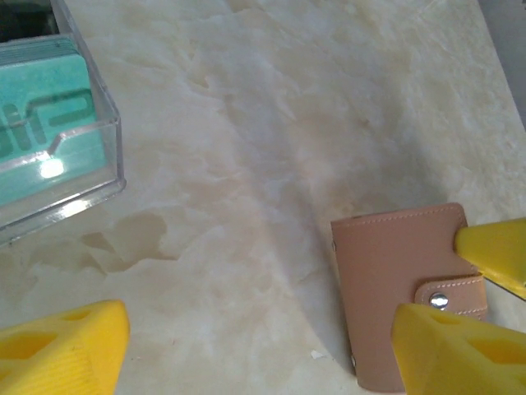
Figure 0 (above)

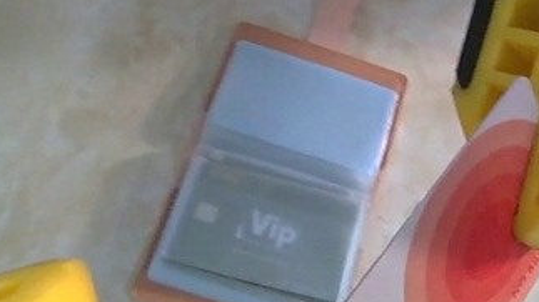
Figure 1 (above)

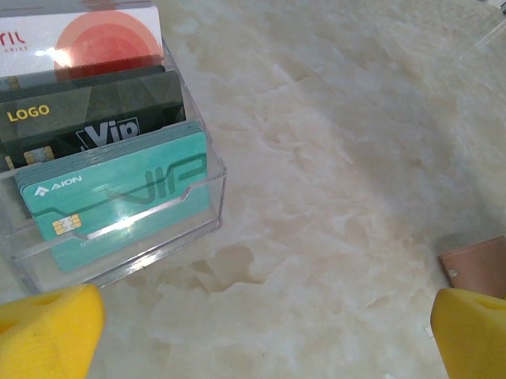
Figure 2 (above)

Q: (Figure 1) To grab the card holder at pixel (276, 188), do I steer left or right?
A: left
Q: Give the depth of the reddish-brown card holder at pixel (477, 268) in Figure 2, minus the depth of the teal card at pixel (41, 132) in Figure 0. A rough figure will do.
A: 146 millimeters
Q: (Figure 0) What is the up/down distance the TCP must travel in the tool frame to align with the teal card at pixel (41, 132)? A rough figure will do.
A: up 41 millimeters
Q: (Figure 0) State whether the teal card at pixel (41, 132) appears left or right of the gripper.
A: left
